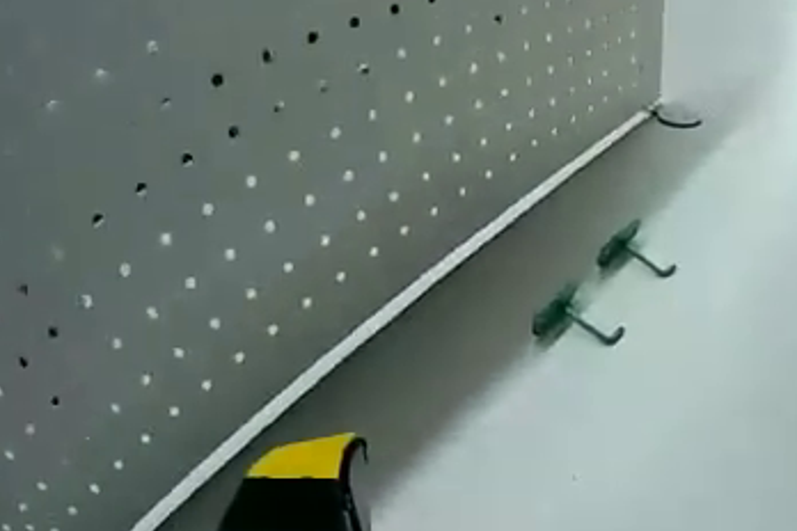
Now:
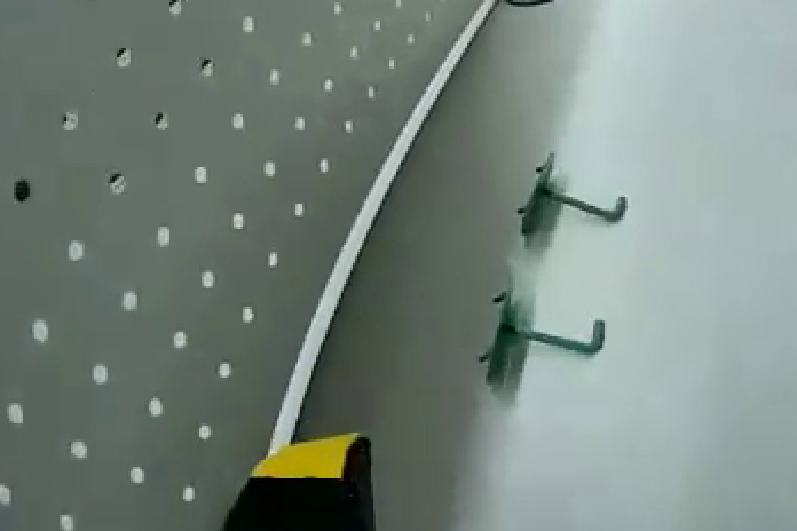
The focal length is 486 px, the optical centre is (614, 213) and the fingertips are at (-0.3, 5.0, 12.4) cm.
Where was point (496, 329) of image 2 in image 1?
[555, 302]
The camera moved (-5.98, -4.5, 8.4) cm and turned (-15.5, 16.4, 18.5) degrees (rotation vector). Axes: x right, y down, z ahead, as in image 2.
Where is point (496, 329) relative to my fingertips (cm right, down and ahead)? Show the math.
Same point in image 1: (555, 302)
Lens distortion: small
Corrected for the turn = (555, 302) rotated by (15.5, -16.4, -18.5) degrees = (421, 211)
Disparity in y = 211 - 329 = -118 px
Pixels from centre = 211 - 213 = -2 px
Depth = (focal length * move down - pixels from centre * move ahead) / disparity = (486 * (-4.5) - (-2) * 8.4) / (-118) = (-2187 - (-16.8)) / (-118) = -2170.2 / (-118) = 18.4 cm
Right of the camera ~ -4.7 cm
Down from the camera ~ 4.6 cm
Offset = (right, down, depth) - fingertips = (-4.7, 4.6, 18.4) - (-0.3, 5.0, 12.4) = (-4.4, -0.4, 6.0) cm
Between the fingers? no
